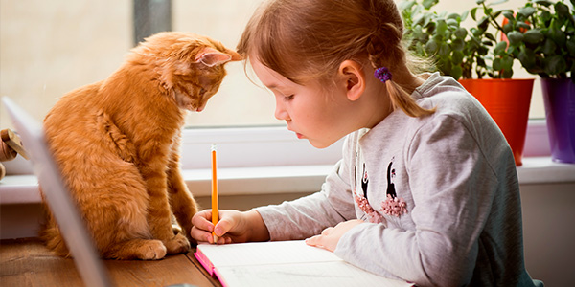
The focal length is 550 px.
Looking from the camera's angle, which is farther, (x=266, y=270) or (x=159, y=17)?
(x=159, y=17)

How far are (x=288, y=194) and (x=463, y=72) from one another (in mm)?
547

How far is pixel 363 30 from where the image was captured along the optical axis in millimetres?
862

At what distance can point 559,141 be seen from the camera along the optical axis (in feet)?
4.90

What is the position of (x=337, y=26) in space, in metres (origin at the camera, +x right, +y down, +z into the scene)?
(0.08, -0.18, 0.85)

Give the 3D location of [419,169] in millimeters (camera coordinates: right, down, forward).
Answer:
(193, 39, 814)

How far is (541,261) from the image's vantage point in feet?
5.00

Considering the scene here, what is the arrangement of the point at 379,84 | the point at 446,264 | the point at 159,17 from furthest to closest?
the point at 159,17 → the point at 379,84 → the point at 446,264

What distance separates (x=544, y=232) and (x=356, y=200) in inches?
31.9

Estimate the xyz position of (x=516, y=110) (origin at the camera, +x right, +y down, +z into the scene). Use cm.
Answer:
(58, -8, 140)

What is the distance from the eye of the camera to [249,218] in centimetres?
102

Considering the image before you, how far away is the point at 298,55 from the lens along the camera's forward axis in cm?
87

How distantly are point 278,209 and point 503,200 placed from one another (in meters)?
0.41

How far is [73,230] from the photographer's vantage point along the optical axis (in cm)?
42

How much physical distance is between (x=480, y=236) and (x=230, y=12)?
0.90 meters

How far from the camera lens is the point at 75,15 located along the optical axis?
1370mm

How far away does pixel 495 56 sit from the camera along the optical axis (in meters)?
1.42

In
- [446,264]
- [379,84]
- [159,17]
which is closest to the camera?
[446,264]

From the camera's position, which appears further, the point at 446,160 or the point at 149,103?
the point at 149,103

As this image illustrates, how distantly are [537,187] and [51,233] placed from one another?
47.5 inches

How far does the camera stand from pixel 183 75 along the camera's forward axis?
0.97 metres

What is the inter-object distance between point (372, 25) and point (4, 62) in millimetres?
933
